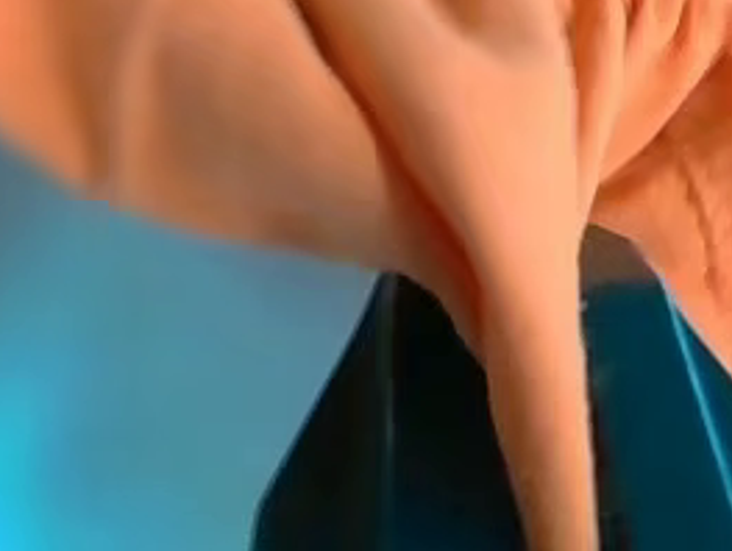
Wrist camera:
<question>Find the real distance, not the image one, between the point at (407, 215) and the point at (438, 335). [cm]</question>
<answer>Around 0.8 centimetres</answer>
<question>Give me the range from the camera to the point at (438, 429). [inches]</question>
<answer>Around 2.5 inches</answer>
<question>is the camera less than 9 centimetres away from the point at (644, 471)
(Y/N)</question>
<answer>Y</answer>
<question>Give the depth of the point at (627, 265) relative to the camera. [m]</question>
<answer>Around 0.069 metres</answer>
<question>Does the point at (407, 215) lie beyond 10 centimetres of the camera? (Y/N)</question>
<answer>N</answer>
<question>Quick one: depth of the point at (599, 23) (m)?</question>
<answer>Around 0.096 metres</answer>
